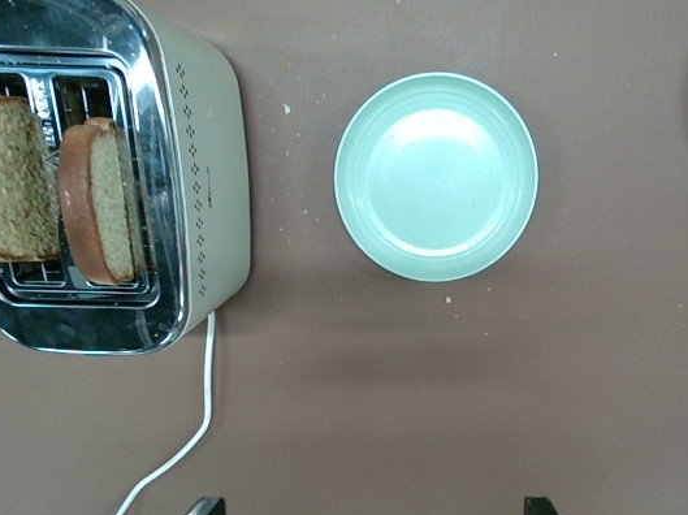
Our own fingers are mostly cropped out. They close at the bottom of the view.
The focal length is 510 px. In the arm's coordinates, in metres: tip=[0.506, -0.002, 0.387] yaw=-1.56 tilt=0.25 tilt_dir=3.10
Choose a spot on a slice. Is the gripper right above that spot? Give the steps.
Slice: pixel (21, 182)
Spot straight below the gripper: (402, 254)
Gap right in the image ≈ -0.250 m
Gap up in the image ≈ 0.092 m
Image right, in the arm's axes = (cos(yaw), sin(yaw)) = (cos(-1.56), sin(-1.56)) = (0.011, -1.000)
Image up, in the arm's axes = (-sin(yaw), cos(yaw)) = (1.000, 0.011)
Move = gap right × image right + gap up × image up = -0.250 × (0.011, -1.000) + 0.092 × (1.000, 0.011) = (0.089, 0.251) m
New position = tip + move = (0.506, -0.002) + (0.089, 0.251) = (0.595, 0.249) m
Length of the move = √(0.089² + 0.251²) = 0.266 m
Lined up (within 0.02 m)? 0.266 ≥ 0.02, so no
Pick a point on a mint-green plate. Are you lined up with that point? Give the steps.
Mint-green plate: pixel (437, 161)
Spot straight below the gripper: (402, 254)
Gap right in the image ≈ 0.037 m
Gap up in the image ≈ 0.092 m
Image right, in the arm's axes = (cos(yaw), sin(yaw)) = (cos(-1.56), sin(-1.56)) = (0.011, -1.000)
Image up, in the arm's axes = (-sin(yaw), cos(yaw)) = (1.000, 0.011)
Move = gap right × image right + gap up × image up = 0.037 × (0.011, -1.000) + 0.092 × (1.000, 0.011) = (0.092, -0.036) m
New position = tip + move = (0.506, -0.002) + (0.092, -0.036) = (0.598, -0.038) m
Length of the move = √(0.092² + (-0.036)²) = 0.099 m
Lined up (within 0.02 m)? 0.099 ≥ 0.02, so no
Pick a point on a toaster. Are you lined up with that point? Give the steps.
Toaster: pixel (85, 59)
Spot straight below the gripper: (402, 254)
Gap right in the image ≈ -0.192 m
Gap up in the image ≈ 0.166 m
Image right, in the arm's axes = (cos(yaw), sin(yaw)) = (cos(-1.56), sin(-1.56)) = (0.011, -1.000)
Image up, in the arm's axes = (-sin(yaw), cos(yaw)) = (1.000, 0.011)
Move = gap right × image right + gap up × image up = -0.192 × (0.011, -1.000) + 0.166 × (1.000, 0.011) = (0.164, 0.194) m
New position = tip + move = (0.506, -0.002) + (0.164, 0.194) = (0.670, 0.192) m
Length of the move = √(0.164² + 0.194²) = 0.254 m
Lined up (within 0.02 m)? 0.254 ≥ 0.02, so no
